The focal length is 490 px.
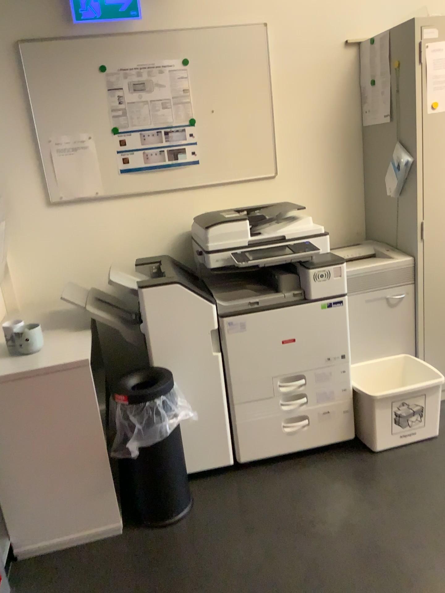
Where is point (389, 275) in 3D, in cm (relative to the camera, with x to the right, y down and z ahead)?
(84, -7, 245)

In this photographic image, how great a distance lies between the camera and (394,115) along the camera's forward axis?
7.97 feet

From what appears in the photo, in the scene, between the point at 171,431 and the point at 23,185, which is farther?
the point at 23,185

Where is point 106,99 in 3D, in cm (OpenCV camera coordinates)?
(-56, -92, 239)

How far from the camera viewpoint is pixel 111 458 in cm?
213

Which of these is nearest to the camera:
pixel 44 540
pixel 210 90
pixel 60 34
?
pixel 44 540

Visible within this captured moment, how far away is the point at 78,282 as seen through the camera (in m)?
2.58

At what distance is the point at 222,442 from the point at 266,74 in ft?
6.05

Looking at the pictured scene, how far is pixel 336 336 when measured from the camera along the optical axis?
7.23 ft

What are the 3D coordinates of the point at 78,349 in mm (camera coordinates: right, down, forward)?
(-544, 228, 1880)

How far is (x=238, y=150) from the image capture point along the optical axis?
8.55 ft

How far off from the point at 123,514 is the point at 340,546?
2.87 ft

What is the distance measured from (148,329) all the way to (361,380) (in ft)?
3.78

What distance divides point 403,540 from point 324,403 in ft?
2.14

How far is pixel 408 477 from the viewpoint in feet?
6.97

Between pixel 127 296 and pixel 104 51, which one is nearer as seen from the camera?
pixel 127 296

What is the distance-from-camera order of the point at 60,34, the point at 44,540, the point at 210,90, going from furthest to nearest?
the point at 210,90
the point at 60,34
the point at 44,540

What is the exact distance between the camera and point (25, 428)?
5.89 feet

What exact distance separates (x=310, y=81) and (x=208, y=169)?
0.72 meters

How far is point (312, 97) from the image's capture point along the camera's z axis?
104 inches

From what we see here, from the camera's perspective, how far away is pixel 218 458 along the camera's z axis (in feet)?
7.39

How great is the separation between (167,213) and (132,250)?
27cm

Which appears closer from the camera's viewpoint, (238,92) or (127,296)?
(127,296)
